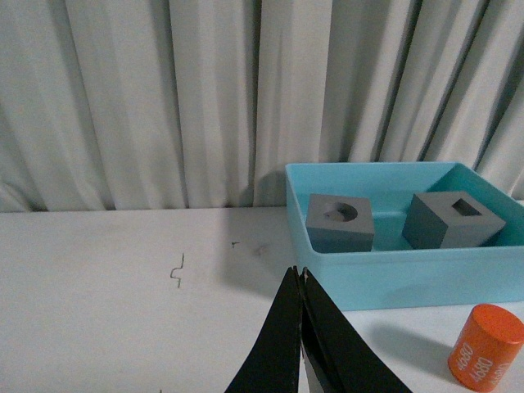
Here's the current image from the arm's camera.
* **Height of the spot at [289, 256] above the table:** 0.000 meters
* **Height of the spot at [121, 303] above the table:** 0.000 meters
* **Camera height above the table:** 0.335 meters
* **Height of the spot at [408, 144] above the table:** 0.125 meters
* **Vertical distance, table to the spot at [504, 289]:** 0.030 meters
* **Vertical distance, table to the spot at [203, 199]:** 0.019 meters
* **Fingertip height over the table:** 0.264 meters
